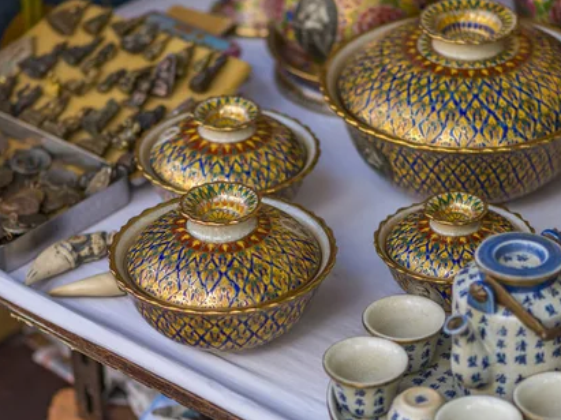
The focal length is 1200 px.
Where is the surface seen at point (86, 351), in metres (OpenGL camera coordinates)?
(-0.22, -0.16, -1.34)

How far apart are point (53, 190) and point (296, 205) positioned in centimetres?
37

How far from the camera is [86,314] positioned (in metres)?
1.36

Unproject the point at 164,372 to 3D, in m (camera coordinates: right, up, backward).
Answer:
(-0.12, -0.17, -1.27)

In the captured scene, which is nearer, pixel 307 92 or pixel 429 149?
pixel 429 149

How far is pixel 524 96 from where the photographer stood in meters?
1.39

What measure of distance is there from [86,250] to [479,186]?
1.55 ft

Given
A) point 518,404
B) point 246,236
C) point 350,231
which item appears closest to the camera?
point 518,404

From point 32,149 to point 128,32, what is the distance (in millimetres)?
280

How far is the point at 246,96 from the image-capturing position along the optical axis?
1.77 metres

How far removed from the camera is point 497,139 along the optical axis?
1.37 metres

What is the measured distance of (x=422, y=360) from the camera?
3.88 ft

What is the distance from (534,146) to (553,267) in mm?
341

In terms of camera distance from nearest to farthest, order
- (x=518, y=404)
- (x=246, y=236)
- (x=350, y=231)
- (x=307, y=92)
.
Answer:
(x=518, y=404) < (x=246, y=236) < (x=350, y=231) < (x=307, y=92)

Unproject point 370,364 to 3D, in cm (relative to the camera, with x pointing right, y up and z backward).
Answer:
(9, -15, -116)

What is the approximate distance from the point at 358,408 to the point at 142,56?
0.82m

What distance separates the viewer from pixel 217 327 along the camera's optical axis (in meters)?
1.22

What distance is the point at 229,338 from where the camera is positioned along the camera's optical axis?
48.6 inches

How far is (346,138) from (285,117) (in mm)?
157

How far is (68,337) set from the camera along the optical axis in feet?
4.44

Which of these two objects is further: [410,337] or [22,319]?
[22,319]

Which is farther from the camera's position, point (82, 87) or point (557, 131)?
point (82, 87)

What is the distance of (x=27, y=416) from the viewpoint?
1.99 metres
